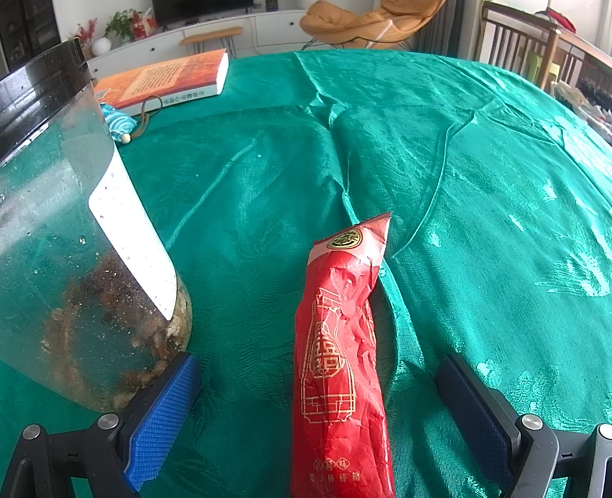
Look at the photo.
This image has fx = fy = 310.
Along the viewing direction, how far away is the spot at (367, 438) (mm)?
71 millimeters
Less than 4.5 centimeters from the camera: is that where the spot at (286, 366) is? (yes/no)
no
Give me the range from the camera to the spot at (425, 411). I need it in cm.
9.6 centimeters
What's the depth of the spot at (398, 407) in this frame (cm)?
9.8 centimeters
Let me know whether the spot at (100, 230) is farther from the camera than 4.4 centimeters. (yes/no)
yes
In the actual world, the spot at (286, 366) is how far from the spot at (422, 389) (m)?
0.053 meters
